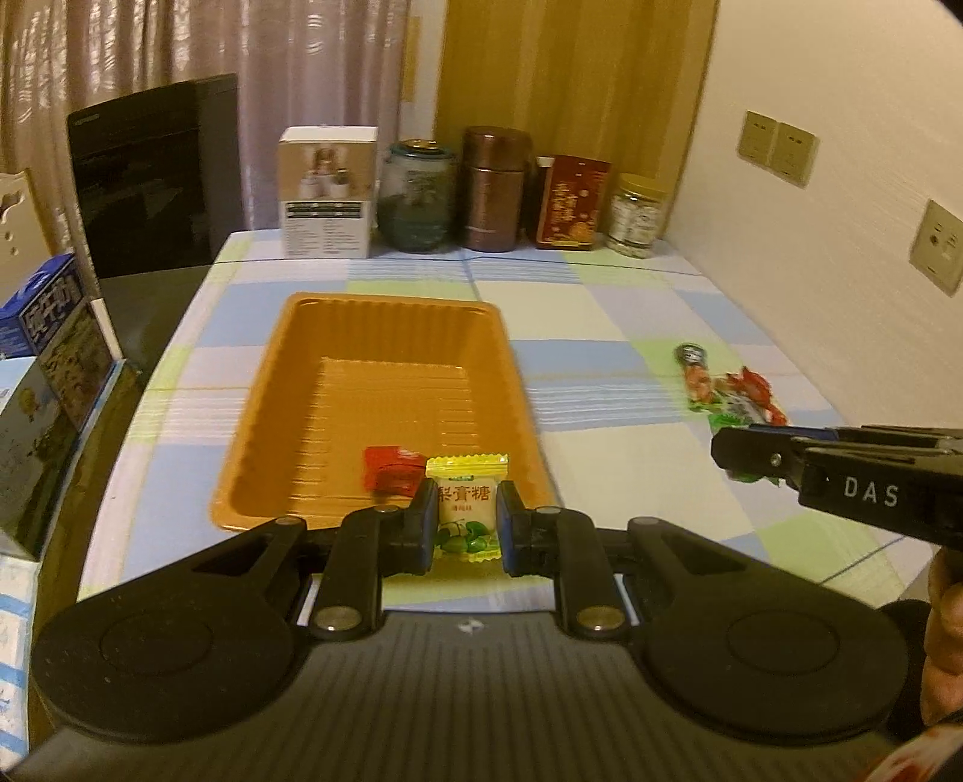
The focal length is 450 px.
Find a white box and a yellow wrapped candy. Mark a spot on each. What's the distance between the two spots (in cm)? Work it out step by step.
White box: at (328, 190), depth ≈ 55.8 cm
Yellow wrapped candy: at (468, 506), depth ≈ 14.3 cm
Difference across the image ≈ 35.6 cm
Depth difference = 55.8 - 14.3 = 41.5 cm
Total distance = sqrt(difference across the image^2 + depth difference^2) = sqrt(35.6^2 + 41.5^2) = 54.7 cm
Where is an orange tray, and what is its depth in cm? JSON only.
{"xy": [313, 337], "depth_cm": 43.0}
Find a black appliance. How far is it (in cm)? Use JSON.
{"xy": [157, 175], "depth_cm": 61.7}
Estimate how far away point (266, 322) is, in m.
0.488
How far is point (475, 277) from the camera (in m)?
0.632
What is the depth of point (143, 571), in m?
0.243
